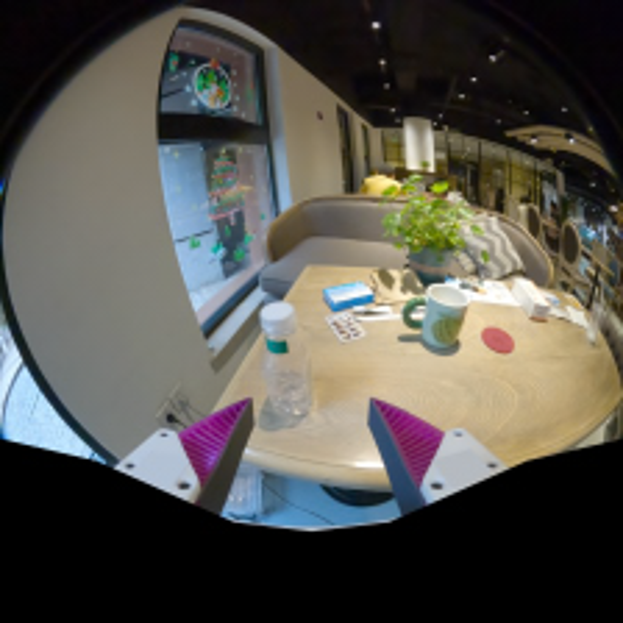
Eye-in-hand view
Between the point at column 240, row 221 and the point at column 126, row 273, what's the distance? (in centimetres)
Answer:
About 99.1 centimetres apart.
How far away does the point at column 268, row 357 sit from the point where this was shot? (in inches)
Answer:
About 11.4 inches from the camera.
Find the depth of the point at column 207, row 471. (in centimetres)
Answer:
Roughly 7.3 centimetres from the viewpoint.
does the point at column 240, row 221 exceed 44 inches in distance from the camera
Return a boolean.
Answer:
True
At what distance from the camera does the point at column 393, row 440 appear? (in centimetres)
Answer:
Around 9.8 centimetres.
